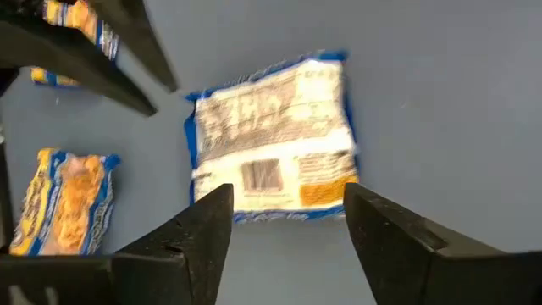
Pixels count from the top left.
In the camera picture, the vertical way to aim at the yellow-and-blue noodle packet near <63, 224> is down.
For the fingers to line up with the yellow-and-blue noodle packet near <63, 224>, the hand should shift 20 cm to the left.
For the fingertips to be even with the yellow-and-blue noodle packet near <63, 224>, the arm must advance 12 cm.
